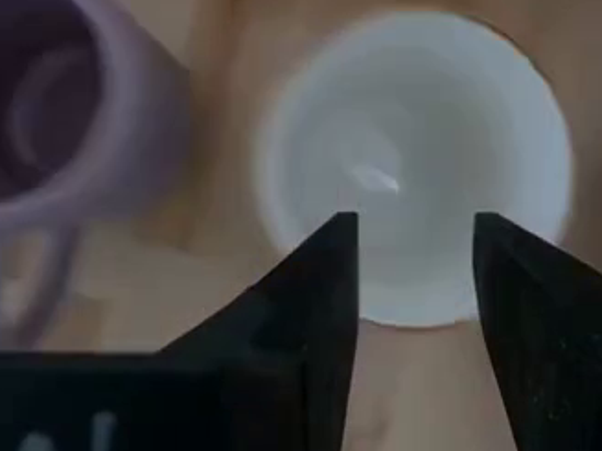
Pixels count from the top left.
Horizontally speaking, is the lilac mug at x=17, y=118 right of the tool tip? Nope.
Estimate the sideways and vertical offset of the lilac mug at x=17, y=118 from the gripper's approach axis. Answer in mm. left 165; down 23
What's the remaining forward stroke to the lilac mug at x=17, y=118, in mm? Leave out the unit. 149
